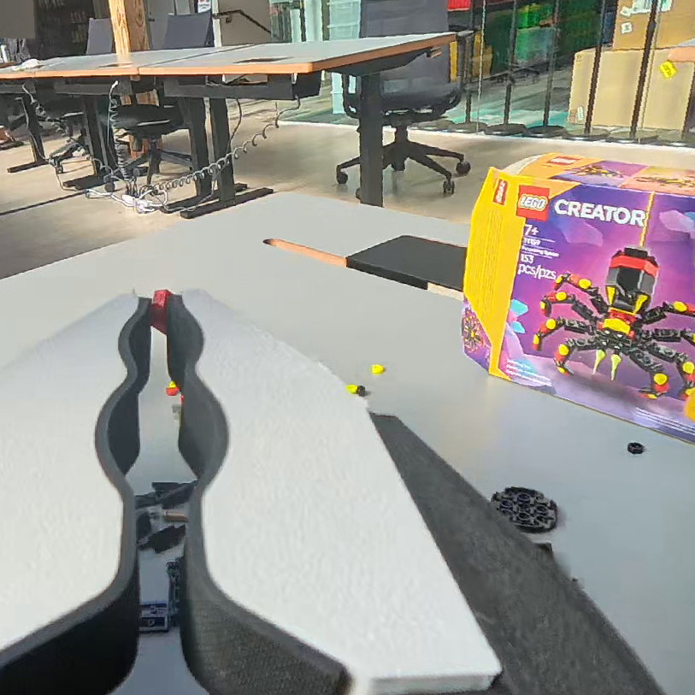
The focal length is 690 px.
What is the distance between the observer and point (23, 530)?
0.070 meters

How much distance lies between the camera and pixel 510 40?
4489mm

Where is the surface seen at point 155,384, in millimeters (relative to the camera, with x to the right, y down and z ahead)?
(-152, 29, 514)

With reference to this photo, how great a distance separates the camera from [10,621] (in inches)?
2.39

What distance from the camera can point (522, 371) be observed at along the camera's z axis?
1.679ft

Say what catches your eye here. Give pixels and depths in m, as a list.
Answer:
- grey table (674, 536): 0.388 m
- purple set box (635, 305): 0.448 m

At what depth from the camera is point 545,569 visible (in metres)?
0.082

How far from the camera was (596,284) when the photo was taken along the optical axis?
45.9cm

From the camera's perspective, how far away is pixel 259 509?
0.263 ft

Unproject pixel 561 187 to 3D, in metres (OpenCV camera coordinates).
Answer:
(0.115, -0.094, 0.454)

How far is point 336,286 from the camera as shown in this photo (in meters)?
0.684
